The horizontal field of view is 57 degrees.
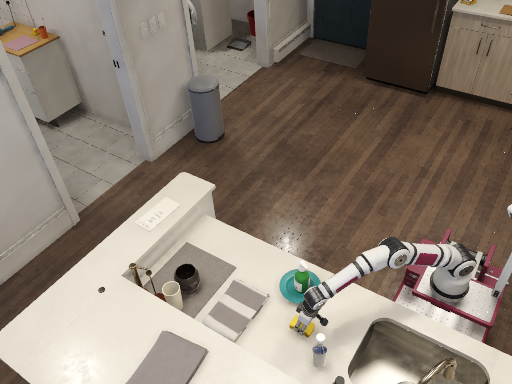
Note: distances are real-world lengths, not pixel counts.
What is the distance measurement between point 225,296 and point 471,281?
44.58 inches

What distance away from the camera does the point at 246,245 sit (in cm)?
233.6

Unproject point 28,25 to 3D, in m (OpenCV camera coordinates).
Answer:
(-2.251, -1.647, 4.653)

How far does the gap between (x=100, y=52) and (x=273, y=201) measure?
82.31 inches

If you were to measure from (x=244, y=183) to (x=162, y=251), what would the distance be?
182.0 cm

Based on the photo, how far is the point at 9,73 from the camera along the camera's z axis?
2.89 m

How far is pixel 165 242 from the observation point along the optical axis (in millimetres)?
2294

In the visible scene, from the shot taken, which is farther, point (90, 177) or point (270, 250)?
point (90, 177)

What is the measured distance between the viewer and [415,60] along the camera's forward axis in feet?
15.33

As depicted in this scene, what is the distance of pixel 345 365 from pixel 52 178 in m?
2.54

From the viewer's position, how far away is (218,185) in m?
4.04

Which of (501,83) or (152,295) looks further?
(501,83)

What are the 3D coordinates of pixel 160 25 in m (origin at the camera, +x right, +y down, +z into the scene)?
(-0.778, -1.357, 3.832)

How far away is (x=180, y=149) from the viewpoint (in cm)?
444.5

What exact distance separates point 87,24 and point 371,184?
282.7 centimetres

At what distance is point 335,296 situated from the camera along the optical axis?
2.09m

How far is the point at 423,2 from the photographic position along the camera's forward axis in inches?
169.24

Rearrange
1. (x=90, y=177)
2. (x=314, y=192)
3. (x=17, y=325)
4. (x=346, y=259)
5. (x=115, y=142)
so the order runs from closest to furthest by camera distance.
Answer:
1. (x=17, y=325)
2. (x=346, y=259)
3. (x=314, y=192)
4. (x=90, y=177)
5. (x=115, y=142)

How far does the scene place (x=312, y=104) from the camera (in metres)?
4.89

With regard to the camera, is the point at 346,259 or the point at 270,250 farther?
the point at 346,259

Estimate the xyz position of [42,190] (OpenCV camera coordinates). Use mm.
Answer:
(-1554, -11, 3423)

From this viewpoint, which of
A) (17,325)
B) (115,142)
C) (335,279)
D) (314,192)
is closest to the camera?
(335,279)

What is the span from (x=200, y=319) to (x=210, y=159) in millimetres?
2430
